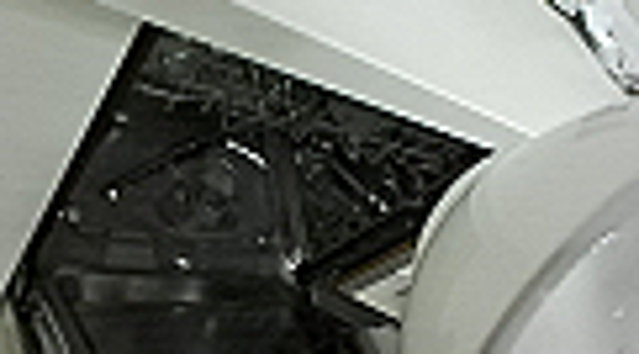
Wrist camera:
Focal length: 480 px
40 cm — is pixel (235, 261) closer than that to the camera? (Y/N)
N
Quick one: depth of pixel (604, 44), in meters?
The camera is 0.75 m from pixel (604, 44).
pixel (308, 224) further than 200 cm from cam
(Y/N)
N
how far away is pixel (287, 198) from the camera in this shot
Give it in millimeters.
Around 1212 mm.
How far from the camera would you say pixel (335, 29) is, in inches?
Looks like 14 in.
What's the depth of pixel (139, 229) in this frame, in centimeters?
Depth: 97 cm.
